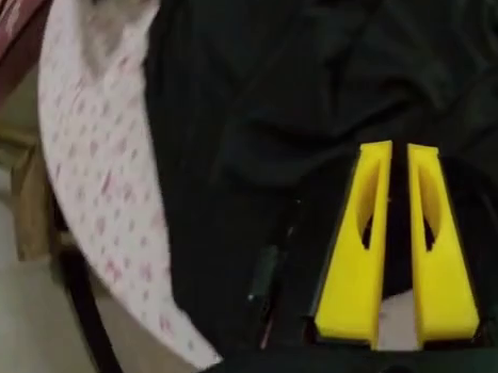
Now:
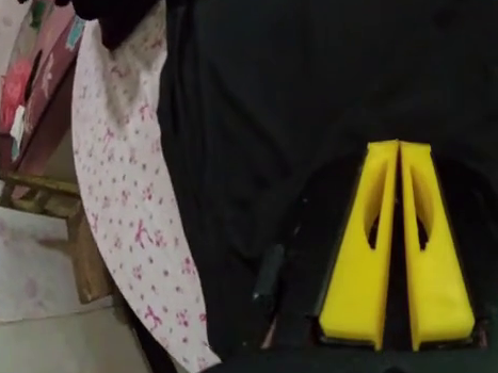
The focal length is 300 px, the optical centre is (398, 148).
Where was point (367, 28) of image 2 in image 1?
[356, 18]
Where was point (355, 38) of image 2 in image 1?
[345, 26]
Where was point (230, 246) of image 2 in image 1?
[205, 202]
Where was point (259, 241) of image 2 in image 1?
[235, 198]
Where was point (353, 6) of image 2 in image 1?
out of view
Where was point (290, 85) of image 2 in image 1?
[279, 59]
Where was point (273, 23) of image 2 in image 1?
[269, 0]
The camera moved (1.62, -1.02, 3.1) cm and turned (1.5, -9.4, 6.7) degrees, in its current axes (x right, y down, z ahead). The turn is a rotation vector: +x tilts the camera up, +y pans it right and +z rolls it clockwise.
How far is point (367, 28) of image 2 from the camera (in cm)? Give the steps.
Same point in image 1: (356, 18)
Lens distortion: too large to triangulate
Depth ≈ 22.3 cm
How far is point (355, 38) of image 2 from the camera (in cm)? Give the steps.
Same point in image 1: (345, 26)
Lens distortion: too large to triangulate
Depth ≈ 22.3 cm
